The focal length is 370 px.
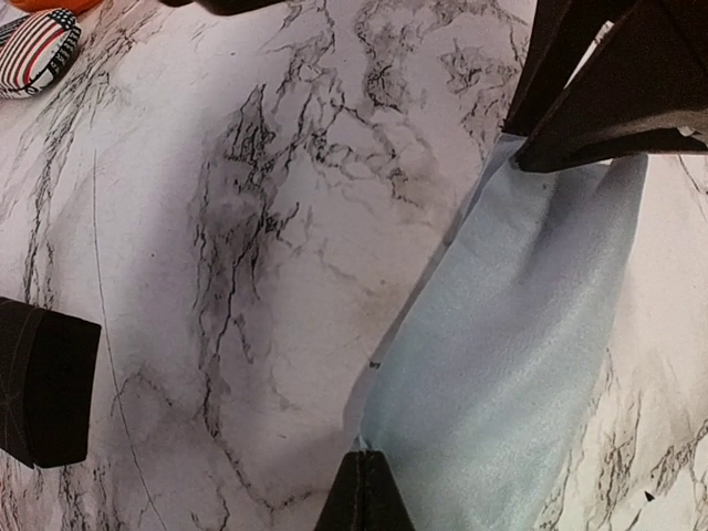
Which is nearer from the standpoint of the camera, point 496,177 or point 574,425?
point 574,425

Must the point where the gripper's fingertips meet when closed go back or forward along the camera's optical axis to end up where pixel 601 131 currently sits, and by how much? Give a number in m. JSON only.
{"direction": "back", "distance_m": 0.027}

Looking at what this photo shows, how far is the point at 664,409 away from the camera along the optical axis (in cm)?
9.6

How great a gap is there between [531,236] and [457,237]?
25 mm

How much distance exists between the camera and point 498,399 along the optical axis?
0.100 metres

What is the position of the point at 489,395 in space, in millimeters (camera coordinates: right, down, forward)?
(37, 35, 100)

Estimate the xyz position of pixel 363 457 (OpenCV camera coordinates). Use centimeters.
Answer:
(0.1, 4.7, 8.7)

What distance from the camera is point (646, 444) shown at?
9.3cm

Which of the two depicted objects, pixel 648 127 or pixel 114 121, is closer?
pixel 648 127

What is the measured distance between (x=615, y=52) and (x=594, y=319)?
8.1cm

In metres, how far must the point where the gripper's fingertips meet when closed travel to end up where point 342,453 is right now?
0.011

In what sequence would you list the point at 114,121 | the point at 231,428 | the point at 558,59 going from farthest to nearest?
the point at 114,121, the point at 231,428, the point at 558,59

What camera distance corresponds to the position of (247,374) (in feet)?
0.360

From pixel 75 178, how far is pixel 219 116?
7.9cm

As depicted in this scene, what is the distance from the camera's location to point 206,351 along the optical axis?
0.369ft

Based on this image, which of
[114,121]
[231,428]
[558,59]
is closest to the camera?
[558,59]

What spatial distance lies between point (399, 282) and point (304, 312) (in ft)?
0.101

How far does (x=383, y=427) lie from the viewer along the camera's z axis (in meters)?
0.102

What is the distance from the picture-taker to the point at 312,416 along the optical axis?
0.345 ft

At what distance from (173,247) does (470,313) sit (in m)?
0.104

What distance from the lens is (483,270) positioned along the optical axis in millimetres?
111

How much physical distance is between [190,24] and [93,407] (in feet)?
0.640

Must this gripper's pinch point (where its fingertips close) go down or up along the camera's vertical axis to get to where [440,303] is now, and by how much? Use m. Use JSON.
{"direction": "up", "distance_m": 0.044}

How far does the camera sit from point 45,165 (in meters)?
0.143

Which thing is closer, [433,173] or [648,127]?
[648,127]

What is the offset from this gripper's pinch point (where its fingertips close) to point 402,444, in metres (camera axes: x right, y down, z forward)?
(0.011, -0.004, 0.007)

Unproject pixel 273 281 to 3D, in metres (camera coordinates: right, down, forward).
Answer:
(-0.028, 0.003, 0.117)
